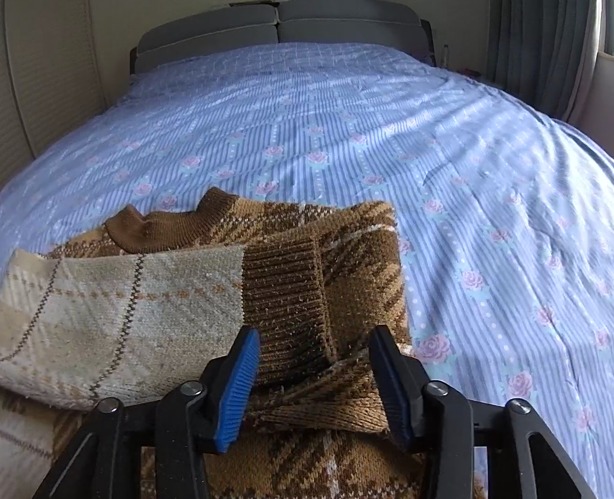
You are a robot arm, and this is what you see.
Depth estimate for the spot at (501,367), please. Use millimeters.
143 millimeters.

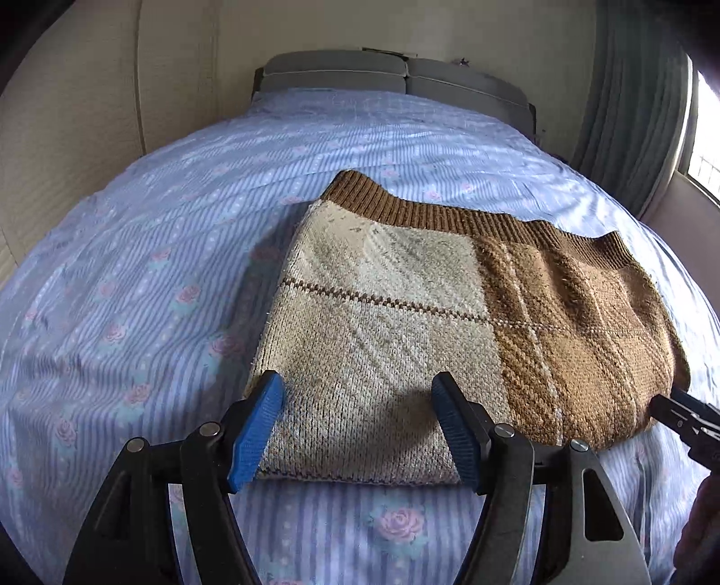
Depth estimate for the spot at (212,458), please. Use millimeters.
59 millimeters.

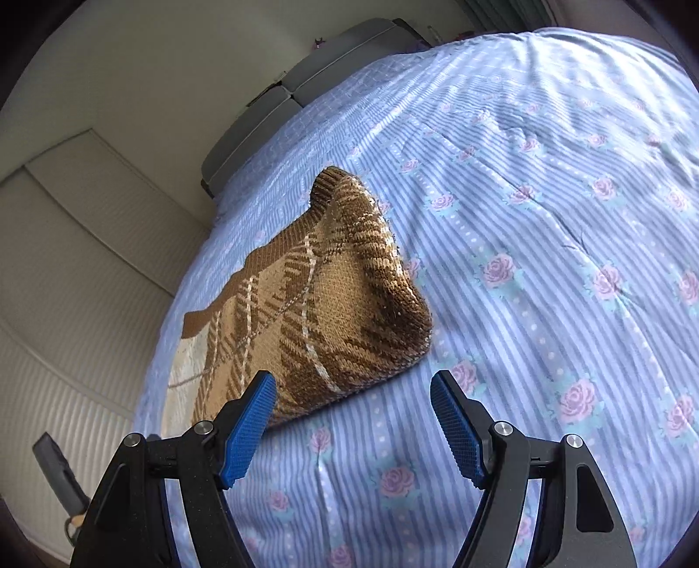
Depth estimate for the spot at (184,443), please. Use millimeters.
61 millimeters.

